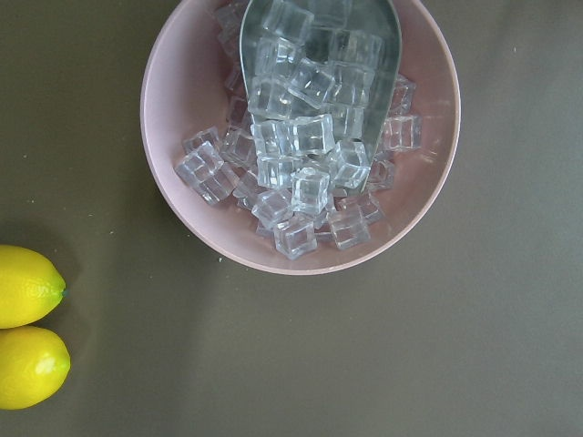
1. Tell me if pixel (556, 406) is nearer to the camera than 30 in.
Yep.
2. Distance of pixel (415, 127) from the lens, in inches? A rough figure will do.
12 in.
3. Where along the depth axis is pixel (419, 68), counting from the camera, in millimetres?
288 mm.
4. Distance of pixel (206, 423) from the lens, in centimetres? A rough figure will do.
40 cm.
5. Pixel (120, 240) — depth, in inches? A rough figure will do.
15 in.
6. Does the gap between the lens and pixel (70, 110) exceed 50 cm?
Nope.
